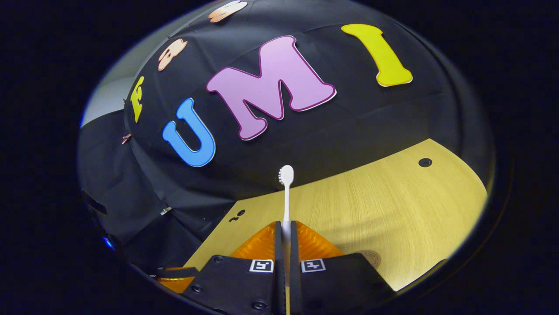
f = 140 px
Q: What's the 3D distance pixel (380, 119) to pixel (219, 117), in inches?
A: 23.1 inches.
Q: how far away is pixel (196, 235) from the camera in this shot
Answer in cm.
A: 73.1 centimeters.
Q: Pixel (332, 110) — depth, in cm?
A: 40.9 centimeters.
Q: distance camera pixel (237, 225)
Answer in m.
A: 0.544 meters.
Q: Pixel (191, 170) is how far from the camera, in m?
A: 0.637 meters.
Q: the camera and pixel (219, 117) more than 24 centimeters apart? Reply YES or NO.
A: YES.
